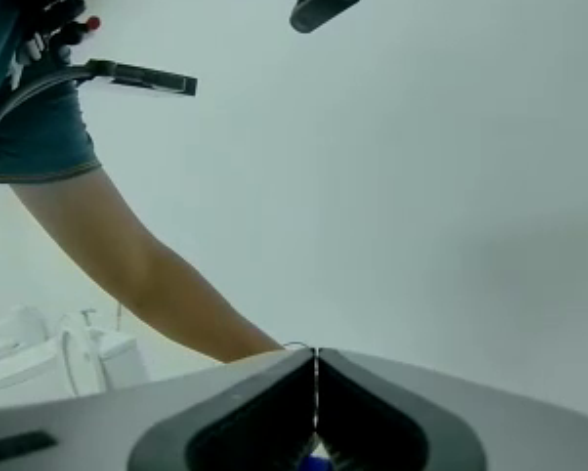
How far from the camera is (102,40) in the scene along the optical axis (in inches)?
49.17

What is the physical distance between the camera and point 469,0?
467 millimetres

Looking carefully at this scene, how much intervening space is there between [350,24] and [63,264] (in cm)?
228.7

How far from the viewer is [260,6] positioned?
742 mm

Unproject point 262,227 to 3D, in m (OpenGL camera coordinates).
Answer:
(-0.092, 0.022, -0.867)

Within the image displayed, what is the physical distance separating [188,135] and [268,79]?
37.6 centimetres

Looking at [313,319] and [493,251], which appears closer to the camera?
[493,251]

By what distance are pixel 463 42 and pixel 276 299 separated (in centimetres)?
83.0

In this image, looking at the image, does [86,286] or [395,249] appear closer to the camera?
[395,249]

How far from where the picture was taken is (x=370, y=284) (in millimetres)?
721

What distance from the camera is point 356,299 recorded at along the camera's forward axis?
74.9 centimetres

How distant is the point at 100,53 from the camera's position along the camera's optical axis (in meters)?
1.269

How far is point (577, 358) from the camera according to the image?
19.38 inches

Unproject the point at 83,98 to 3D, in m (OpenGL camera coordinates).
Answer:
(-1.233, 0.762, -1.423)

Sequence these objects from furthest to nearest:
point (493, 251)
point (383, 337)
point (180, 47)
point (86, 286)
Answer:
point (86, 286) → point (180, 47) → point (383, 337) → point (493, 251)

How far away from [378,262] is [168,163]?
0.837 metres

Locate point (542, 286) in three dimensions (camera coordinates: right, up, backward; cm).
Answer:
(52.8, -11.9, -51.6)

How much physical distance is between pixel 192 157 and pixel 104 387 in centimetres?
76.1

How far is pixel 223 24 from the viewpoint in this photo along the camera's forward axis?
2.703 feet

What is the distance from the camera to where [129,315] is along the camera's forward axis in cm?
141.2

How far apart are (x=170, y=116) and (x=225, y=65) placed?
12.31 inches

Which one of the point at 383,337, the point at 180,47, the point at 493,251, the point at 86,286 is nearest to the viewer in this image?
the point at 493,251

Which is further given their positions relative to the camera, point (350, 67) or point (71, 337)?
point (71, 337)
